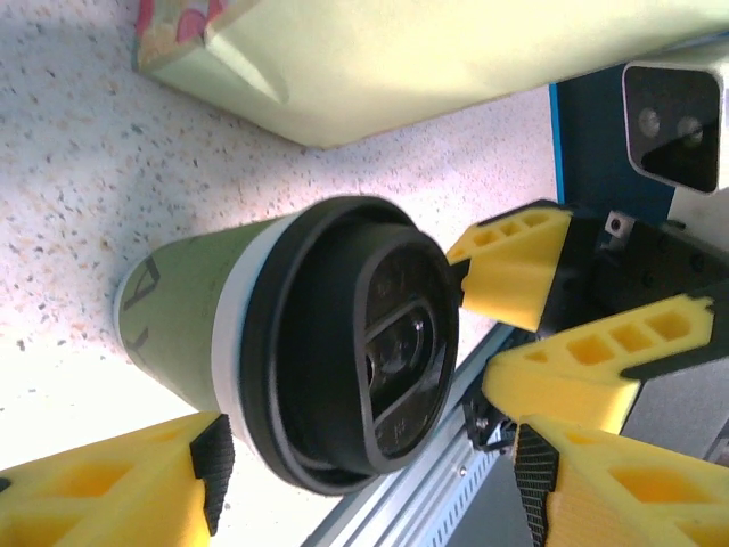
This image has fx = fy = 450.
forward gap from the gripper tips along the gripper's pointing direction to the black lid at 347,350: 0.015m.
